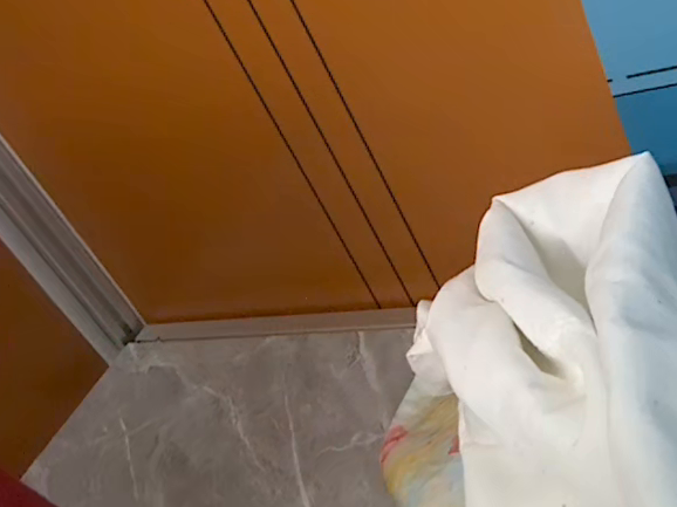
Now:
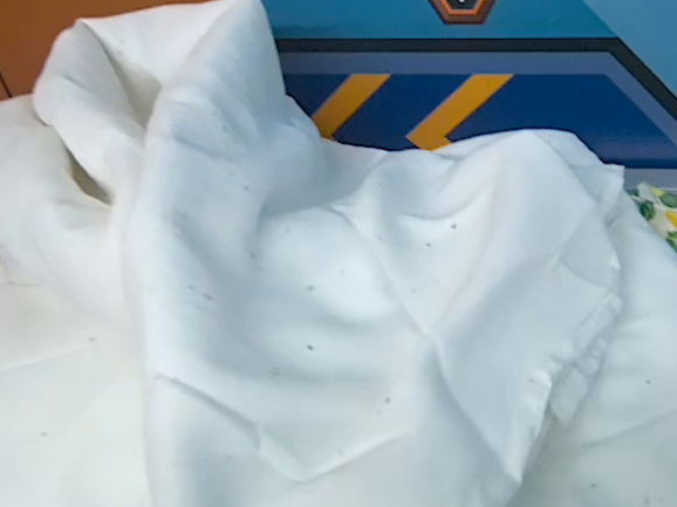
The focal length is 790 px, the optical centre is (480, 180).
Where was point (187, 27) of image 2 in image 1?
[590, 193]
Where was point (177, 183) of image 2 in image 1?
[642, 370]
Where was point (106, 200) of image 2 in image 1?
[562, 377]
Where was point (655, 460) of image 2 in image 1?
out of view
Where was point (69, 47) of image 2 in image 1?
[495, 227]
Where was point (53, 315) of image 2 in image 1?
[525, 480]
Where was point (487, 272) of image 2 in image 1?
out of view
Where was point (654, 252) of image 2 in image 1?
out of view
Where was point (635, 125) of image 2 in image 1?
out of view
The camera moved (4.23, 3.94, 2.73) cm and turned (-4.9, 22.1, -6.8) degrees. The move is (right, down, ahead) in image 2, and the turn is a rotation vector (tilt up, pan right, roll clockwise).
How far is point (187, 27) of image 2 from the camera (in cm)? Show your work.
Same point in image 1: (590, 193)
Lens distortion: small, but non-square pixels can throw off triangulation
Depth by eye: about 41.4 cm
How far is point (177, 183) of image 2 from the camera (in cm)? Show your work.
Same point in image 1: (642, 370)
Lens distortion: small, but non-square pixels can throw off triangulation
Depth by eye: about 27.3 cm
